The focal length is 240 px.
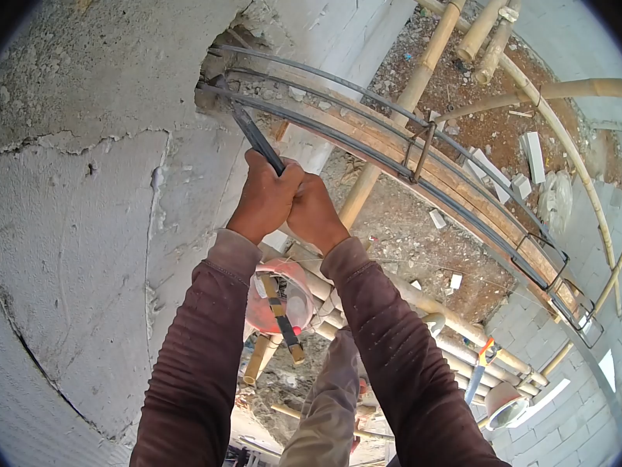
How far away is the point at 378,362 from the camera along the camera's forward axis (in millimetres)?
247

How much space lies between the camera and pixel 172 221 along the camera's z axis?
29.2 cm

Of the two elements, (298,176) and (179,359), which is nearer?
(179,359)

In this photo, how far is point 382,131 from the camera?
321 millimetres

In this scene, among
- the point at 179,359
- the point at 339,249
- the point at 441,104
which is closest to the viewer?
the point at 179,359

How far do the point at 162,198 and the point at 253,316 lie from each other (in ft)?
1.883

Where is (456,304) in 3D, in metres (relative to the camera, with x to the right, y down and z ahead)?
(2.047, 0.958, 2.795)

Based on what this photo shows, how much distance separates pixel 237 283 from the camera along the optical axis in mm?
249

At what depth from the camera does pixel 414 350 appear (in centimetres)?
23.2

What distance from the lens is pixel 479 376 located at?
812 mm

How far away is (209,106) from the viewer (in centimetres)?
30.4

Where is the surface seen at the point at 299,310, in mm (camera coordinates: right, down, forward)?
(-33, 219, 656)

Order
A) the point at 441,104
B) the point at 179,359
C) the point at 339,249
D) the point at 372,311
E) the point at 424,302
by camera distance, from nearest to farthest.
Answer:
the point at 179,359 < the point at 372,311 < the point at 339,249 < the point at 424,302 < the point at 441,104

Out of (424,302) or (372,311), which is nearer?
(372,311)

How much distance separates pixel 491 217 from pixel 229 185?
484mm

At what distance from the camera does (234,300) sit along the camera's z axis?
9.74 inches

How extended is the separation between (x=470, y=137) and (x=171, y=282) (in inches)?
116.71

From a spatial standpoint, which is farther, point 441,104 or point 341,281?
point 441,104

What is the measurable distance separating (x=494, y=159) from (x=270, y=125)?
111.94 inches

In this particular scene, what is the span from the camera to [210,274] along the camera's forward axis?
238 mm

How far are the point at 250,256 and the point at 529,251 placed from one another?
20.24 inches

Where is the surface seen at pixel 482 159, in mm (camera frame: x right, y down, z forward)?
(1562, -712, 1699)

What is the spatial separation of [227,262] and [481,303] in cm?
361.6
